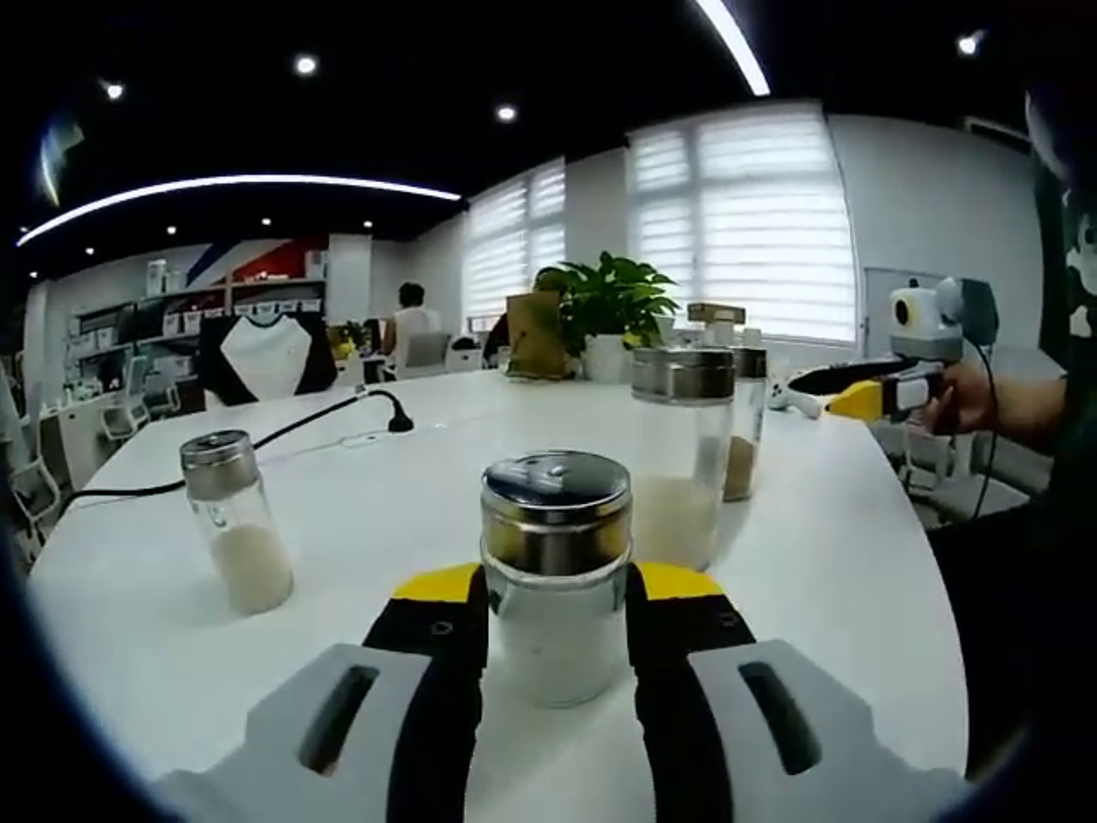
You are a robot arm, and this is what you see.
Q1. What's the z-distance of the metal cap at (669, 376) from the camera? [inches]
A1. Maybe 6.2 in.

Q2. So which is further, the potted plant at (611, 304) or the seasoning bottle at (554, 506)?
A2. The farther one is the potted plant.

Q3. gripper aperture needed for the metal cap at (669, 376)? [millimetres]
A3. The metal cap at (669, 376): about 25 mm.

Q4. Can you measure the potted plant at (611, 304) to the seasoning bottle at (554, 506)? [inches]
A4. About 34.7 in, straight-line.

